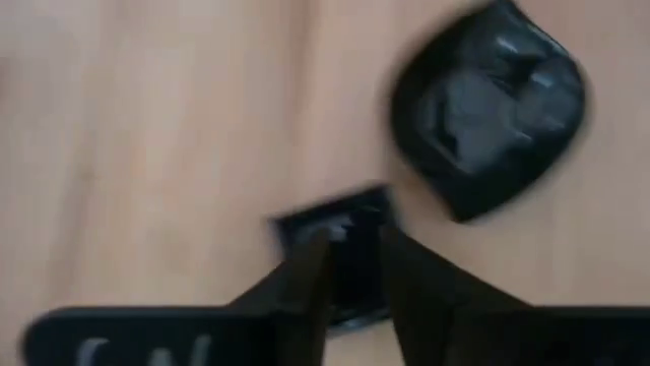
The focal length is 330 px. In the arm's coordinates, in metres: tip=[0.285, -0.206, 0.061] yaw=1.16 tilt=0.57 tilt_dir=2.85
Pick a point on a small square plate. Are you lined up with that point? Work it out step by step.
Small square plate: at (340, 220)
Where the gripper would land: (357, 248)
Offset right in the picture ~ -0.007 m
Offset up in the picture ~ 0.014 m
Picture right, in the arm's axes = (cos(yaw), sin(yaw)) = (cos(1.16), sin(1.16)) = (0.399, 0.917)
Picture up, in the arm's axes = (-sin(yaw), cos(yaw)) = (-0.917, 0.399)
Move = offset right * picture right + offset up * picture up = -0.007 * (0.399, 0.917) + 0.014 * (-0.917, 0.399) = (-0.016, -0.001) m
New position = tip + move = (0.285, -0.206) + (-0.016, -0.001) = (0.269, -0.207) m
Distance to move = sqrt((-0.016)**2 + (-0.001)**2) = 0.016 m
Lined up (within 0.02 m)? 0.016 < 0.02, so yes
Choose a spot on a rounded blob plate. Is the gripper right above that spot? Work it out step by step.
Rounded blob plate: at (488, 107)
Where the gripper would land: (357, 248)
Offset right in the picture ~ 0.061 m
Offset up in the picture ~ 0.061 m
Picture right, in the arm's axes = (cos(yaw), sin(yaw)) = (cos(1.16), sin(1.16)) = (0.399, 0.917)
Picture up, in the arm's axes = (-sin(yaw), cos(yaw)) = (-0.917, 0.399)
Move = offset right * picture right + offset up * picture up = 0.061 * (0.399, 0.917) + 0.061 * (-0.917, 0.399) = (-0.032, 0.080) m
New position = tip + move = (0.285, -0.206) + (-0.032, 0.080) = (0.253, -0.126) m
Distance to move = sqrt((-0.032)**2 + 0.080**2) = 0.086 m
Lined up (within 0.02 m)? 0.086 >= 0.02, so no
